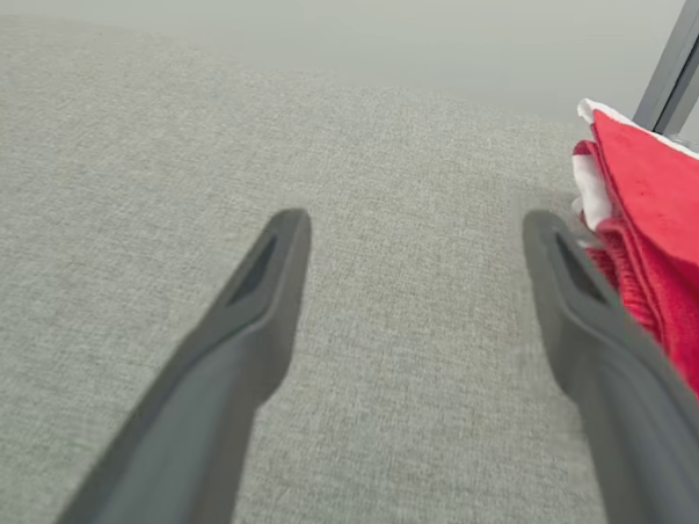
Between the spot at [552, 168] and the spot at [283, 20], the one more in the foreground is the spot at [552, 168].
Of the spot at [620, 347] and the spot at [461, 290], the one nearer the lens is the spot at [620, 347].
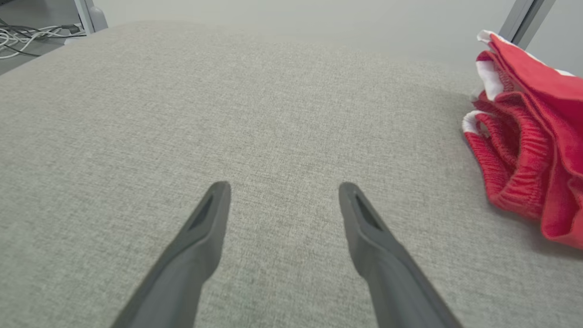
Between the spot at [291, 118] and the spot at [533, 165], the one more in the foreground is the spot at [533, 165].
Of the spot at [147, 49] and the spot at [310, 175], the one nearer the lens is the spot at [310, 175].
